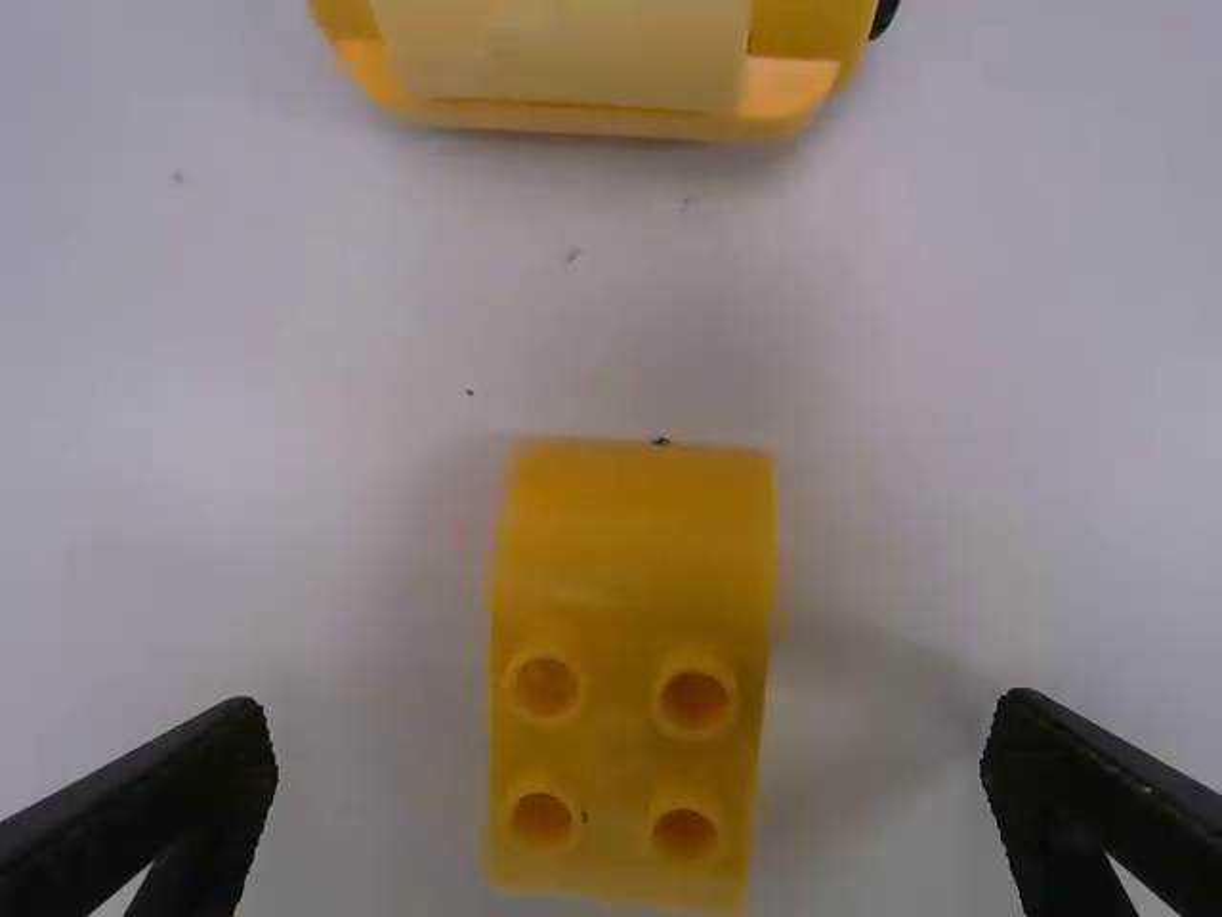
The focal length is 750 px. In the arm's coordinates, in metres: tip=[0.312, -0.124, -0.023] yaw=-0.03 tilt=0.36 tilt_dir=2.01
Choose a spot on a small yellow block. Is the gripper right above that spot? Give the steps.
Small yellow block: at (632, 631)
Going straight down, the gripper lands at: (631, 736)
Offset right in the picture ≈ 0.002 m
Offset up in the picture ≈ 0.018 m
Picture right, in the arm's axes = (cos(yaw), sin(yaw)) = (cos(-0.03), sin(-0.03)) = (1.000, -0.030)
Picture up, in the arm's axes = (-sin(yaw), cos(yaw)) = (0.030, 1.000)
Move = offset right × picture right + offset up × picture up = 0.002 × (1.000, -0.030) + 0.018 × (0.030, 1.000) = (0.003, 0.018) m
Target = tip + move = (0.312, -0.124) + (0.003, 0.018) = (0.315, -0.106) m
Distance to move = √(0.003² + 0.018²) = 0.018 m
Lined up (within 0.02 m)? 0.018 < 0.02, so yes
